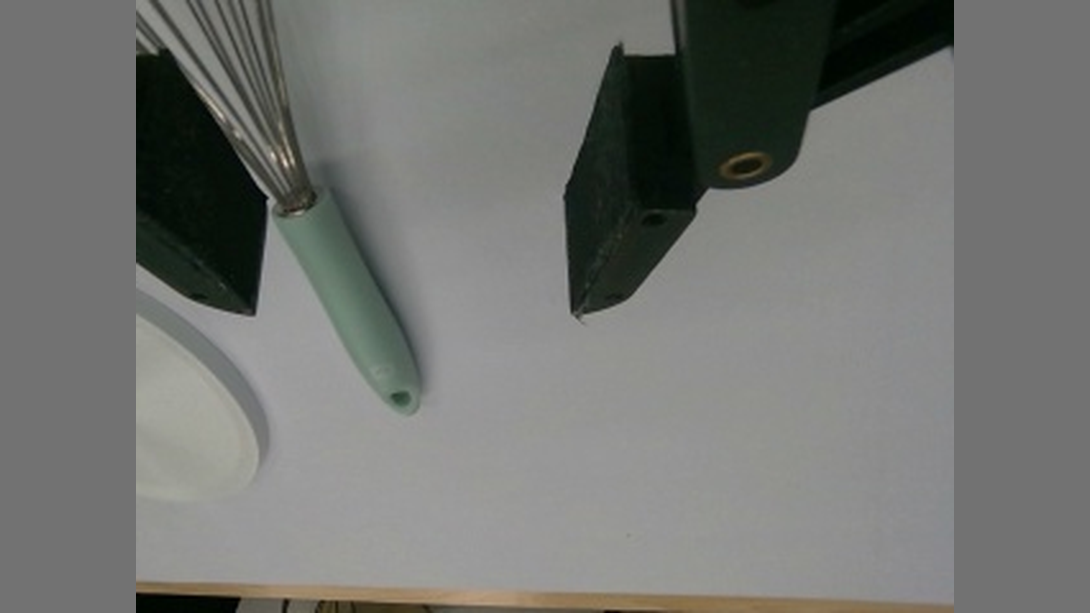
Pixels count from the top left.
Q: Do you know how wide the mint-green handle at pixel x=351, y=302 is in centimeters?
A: 2.3 centimeters.
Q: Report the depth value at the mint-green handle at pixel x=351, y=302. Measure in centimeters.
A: 21.7 centimeters.
